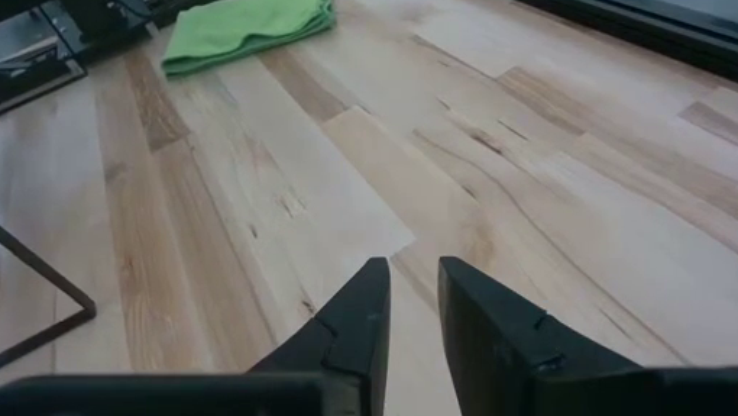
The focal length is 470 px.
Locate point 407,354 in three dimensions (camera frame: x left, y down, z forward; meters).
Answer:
(-0.019, 0.071, 0.231)

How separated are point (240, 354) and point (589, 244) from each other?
0.634 ft

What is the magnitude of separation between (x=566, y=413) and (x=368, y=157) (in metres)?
0.291

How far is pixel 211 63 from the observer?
1.624 feet

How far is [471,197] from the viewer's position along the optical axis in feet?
0.942

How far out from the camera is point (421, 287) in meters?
0.253

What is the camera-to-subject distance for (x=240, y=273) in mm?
293

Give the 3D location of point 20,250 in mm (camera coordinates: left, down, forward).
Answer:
(191, 23, 256)

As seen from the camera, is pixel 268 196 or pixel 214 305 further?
pixel 268 196

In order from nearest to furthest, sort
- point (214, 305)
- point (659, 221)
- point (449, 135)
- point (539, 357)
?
point (539, 357), point (659, 221), point (214, 305), point (449, 135)

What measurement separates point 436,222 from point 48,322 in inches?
10.19

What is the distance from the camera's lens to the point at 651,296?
21.9 cm

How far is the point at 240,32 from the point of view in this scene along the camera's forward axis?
20.00 inches

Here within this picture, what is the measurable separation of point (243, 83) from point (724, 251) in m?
0.400

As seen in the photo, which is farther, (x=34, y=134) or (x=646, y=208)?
(x=34, y=134)

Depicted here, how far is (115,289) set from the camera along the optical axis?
31.1cm

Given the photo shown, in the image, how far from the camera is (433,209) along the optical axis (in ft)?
0.945

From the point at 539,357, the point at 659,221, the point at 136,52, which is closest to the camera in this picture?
the point at 539,357

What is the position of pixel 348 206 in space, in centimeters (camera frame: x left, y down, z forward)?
(1.4, -0.1, 30.8)

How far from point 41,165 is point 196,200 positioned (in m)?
0.214

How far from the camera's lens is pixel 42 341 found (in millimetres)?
294

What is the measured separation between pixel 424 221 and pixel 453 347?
194 mm
